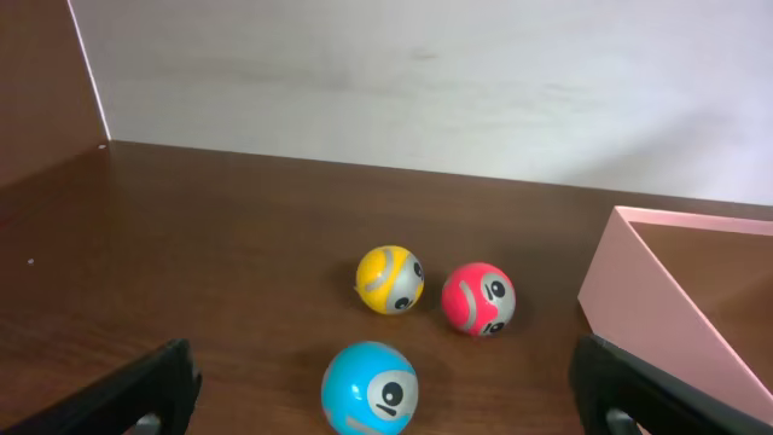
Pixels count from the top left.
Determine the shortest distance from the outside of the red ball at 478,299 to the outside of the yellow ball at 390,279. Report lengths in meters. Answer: 0.017
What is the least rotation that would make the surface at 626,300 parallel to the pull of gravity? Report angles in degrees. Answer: 2
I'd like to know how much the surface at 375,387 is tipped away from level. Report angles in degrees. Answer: 32
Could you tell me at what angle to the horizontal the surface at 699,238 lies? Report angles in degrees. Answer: 89
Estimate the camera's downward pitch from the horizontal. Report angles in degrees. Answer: 30
